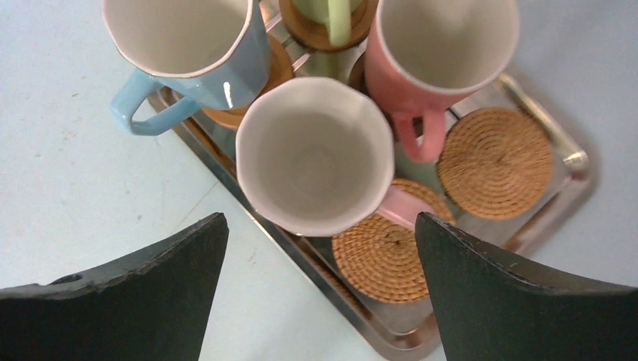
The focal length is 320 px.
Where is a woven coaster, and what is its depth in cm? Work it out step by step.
Pixel: (495, 165)
Opposite edges: (477, 216), (515, 111)
Size in pixels = sqrt((515 - 477)**2 + (216 - 111)**2) = 112 px
Physical size ~ 10.0 cm
Distance = focal length * physical size / size in pixels = 320 * 10.0 / 112 = 28.6 cm
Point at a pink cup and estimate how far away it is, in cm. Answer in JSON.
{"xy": [442, 41], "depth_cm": 21.1}
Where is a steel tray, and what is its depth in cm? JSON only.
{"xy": [397, 326], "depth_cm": 28.1}
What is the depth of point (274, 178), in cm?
20.3
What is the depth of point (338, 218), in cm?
17.0
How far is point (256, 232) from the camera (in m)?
0.285
